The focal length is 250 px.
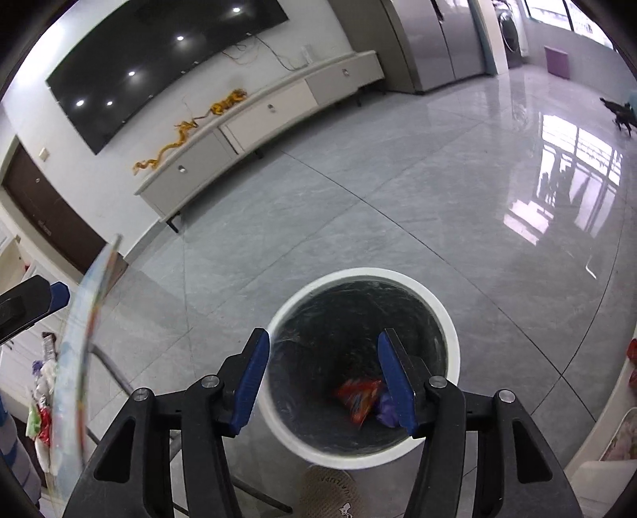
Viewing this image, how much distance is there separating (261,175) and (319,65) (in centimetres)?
83.1

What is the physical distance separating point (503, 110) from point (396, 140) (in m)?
0.727

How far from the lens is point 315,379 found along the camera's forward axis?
382 millimetres

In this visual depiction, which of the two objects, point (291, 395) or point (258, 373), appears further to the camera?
point (291, 395)

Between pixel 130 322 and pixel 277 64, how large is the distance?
1.894m

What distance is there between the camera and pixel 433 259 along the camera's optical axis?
578mm

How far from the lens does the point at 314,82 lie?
3.913ft

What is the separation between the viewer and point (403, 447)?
0.586 feet

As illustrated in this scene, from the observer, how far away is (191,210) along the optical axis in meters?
1.475

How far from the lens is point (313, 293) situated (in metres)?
0.336

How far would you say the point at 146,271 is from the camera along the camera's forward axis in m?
1.297

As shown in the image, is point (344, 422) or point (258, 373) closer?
point (258, 373)

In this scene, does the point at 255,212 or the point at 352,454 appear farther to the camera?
the point at 255,212

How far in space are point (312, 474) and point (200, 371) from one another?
1.573 ft

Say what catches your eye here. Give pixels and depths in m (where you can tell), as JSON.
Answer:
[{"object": "slipper", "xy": [331, 494]}, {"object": "orange-red wrapper", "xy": [358, 399], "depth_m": 0.371}, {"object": "purple wrapper", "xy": [386, 411], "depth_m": 0.332}, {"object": "bin", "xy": [446, 319], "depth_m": 0.240}]

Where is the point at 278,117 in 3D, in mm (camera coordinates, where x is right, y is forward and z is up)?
(-269, 1261, 933)

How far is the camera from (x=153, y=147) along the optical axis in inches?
47.07

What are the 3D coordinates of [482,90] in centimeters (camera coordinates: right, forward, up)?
(109.0, 106.3, 124.3)
